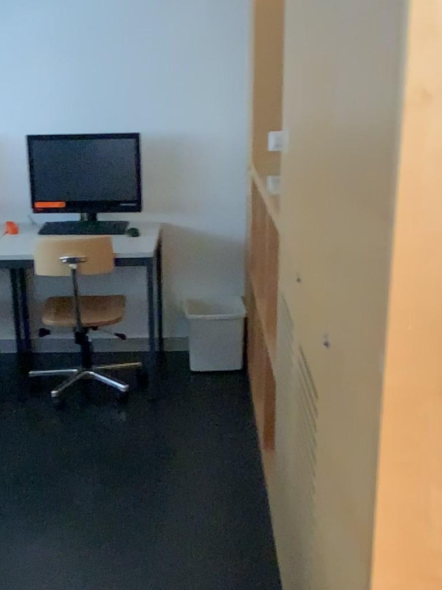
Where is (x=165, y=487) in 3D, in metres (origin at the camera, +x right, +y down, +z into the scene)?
(-0.21, 0.74, 3.43)

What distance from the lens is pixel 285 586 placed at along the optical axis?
2.34m

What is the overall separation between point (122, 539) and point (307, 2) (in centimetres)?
186

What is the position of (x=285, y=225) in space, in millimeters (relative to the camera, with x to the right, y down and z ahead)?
(160, -170, 2318)

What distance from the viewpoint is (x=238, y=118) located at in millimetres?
4869

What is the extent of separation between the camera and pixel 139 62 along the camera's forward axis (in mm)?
4767

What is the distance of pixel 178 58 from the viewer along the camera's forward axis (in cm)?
477

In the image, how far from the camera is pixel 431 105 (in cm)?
115

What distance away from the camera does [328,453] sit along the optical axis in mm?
1928

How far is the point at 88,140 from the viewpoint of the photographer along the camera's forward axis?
15.4ft

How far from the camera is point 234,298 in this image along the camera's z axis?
490 centimetres

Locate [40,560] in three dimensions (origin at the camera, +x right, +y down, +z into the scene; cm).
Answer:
(-59, 87, 290)

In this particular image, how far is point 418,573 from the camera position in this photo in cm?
132

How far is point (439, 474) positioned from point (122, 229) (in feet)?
11.4
